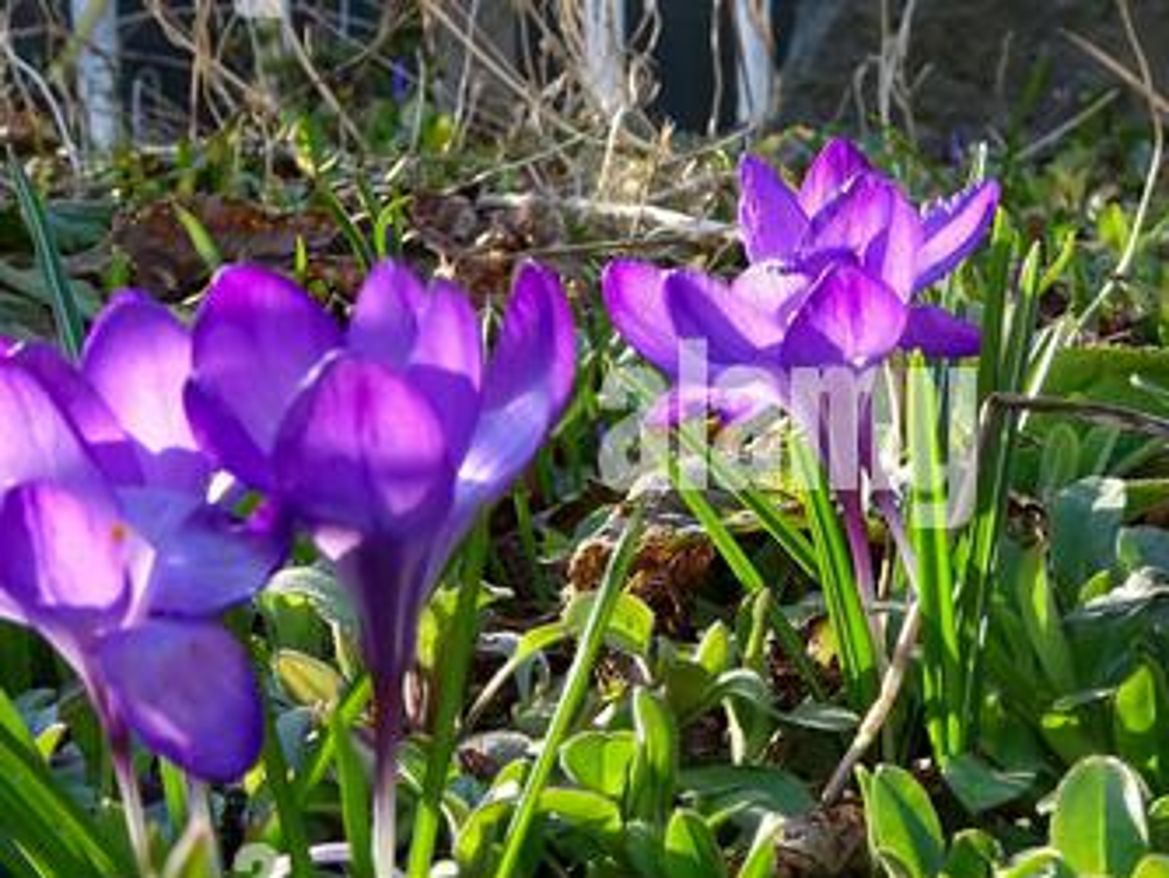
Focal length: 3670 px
- true length of the crocus petal at pixel x=519, y=386 (cm): 4.0
